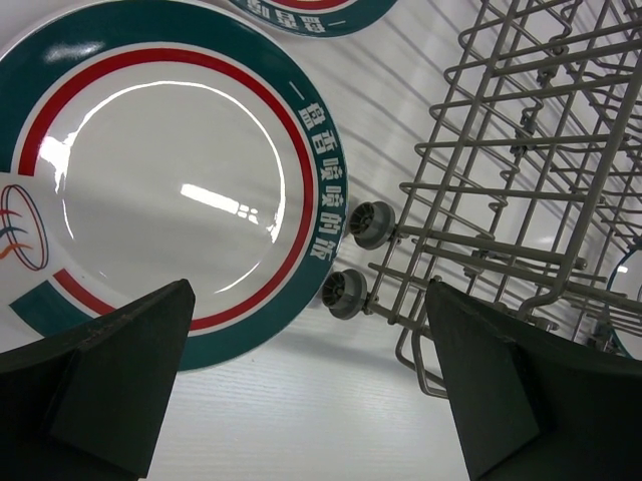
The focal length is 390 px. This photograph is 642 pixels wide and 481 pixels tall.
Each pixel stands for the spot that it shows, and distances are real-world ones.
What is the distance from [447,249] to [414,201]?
0.057m

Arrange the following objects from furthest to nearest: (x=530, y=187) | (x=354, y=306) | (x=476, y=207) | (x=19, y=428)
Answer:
(x=530, y=187) → (x=476, y=207) → (x=354, y=306) → (x=19, y=428)

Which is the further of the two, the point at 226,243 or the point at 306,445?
the point at 306,445

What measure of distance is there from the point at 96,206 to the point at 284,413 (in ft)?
0.625

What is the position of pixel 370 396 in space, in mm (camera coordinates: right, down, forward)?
(39, 133, 334)

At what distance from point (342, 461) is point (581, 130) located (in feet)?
1.391

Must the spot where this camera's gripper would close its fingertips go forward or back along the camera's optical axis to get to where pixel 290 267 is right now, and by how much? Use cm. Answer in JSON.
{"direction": "forward", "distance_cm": 11.1}

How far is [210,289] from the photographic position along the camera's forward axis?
0.786 ft

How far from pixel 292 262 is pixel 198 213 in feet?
0.223

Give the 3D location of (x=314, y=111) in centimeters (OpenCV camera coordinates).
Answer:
(-0.6, -8.0, 24.4)

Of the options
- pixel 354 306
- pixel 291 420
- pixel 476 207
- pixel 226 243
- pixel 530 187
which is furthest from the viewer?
pixel 530 187

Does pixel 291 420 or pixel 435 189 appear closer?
pixel 291 420

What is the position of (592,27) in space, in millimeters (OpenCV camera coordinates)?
(291, -232, 423)

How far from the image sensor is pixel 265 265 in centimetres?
25.6

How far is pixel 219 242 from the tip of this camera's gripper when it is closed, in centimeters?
10.8

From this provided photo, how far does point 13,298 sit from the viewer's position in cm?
17.4

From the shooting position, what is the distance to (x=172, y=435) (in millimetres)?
245

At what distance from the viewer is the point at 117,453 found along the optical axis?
3.72 inches

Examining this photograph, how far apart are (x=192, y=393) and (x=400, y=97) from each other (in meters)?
0.257

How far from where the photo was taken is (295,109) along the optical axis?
241mm

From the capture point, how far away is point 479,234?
0.374 m

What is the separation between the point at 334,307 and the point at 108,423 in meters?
0.186

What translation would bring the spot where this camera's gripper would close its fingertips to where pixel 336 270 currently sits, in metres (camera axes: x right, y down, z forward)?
(0.015, 0.003, 0.144)

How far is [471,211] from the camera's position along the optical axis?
366 mm

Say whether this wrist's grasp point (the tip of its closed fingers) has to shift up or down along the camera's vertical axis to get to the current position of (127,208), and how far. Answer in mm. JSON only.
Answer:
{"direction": "up", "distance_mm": 36}

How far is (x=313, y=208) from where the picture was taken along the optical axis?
262 millimetres
